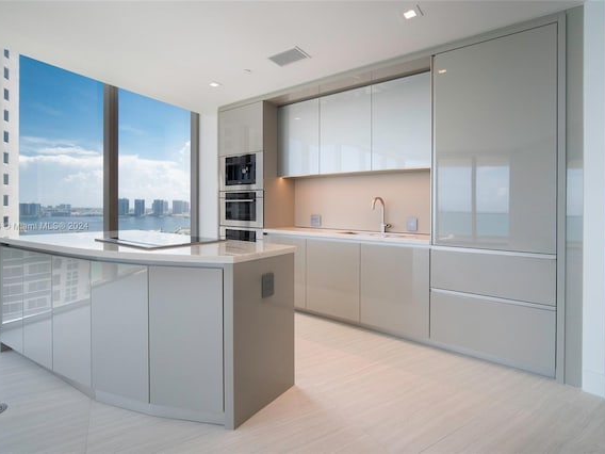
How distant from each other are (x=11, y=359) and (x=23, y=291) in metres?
0.61

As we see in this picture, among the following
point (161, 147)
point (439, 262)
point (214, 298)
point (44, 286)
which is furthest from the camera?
point (161, 147)

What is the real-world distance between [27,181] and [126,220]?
3.37ft

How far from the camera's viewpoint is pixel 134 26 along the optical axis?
8.06ft

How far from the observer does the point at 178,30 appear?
2.52m

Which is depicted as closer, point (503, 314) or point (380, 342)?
point (503, 314)

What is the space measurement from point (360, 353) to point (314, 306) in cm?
98

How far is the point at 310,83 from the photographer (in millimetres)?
3588

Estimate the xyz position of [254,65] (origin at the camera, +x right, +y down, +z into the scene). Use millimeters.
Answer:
(-451, -1491, 3176)

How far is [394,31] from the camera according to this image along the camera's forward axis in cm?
256

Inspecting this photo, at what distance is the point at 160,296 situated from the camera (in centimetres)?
181

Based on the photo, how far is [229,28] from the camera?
251cm

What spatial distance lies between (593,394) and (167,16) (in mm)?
3684

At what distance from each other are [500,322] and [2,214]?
431 cm

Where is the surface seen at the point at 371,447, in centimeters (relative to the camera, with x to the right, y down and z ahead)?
(33, 106, 167)

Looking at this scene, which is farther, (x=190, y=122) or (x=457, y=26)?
(x=190, y=122)

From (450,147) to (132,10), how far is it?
97.5 inches

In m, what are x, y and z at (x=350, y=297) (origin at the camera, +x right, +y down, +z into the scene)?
(0.47, 0.69, 3.38)

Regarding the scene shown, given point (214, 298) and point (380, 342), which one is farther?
point (380, 342)

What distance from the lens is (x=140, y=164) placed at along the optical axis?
4255 mm

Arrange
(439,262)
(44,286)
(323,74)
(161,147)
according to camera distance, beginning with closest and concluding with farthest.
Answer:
(44,286), (439,262), (323,74), (161,147)

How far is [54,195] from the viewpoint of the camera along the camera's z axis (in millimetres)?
3438

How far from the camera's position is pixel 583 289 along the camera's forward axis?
2.24 metres
